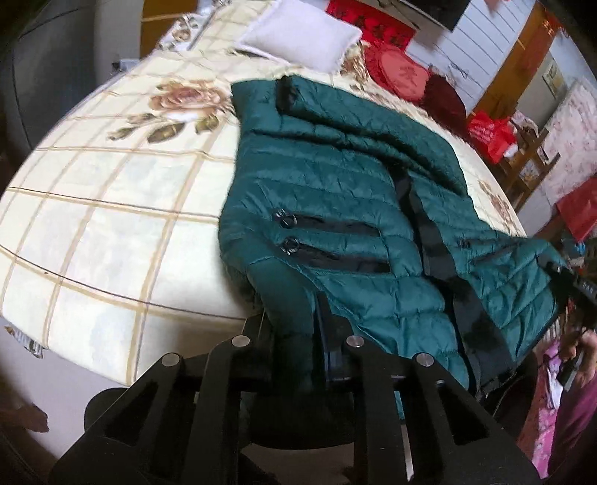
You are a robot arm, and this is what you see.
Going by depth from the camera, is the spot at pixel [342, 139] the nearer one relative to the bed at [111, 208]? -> No
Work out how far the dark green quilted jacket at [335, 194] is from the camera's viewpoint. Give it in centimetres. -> 25 centimetres
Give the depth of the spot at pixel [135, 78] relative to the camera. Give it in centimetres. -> 34 centimetres
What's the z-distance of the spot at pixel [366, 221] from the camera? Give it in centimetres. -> 23 centimetres
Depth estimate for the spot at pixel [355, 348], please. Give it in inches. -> 3 inches
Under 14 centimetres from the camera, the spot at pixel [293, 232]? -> No
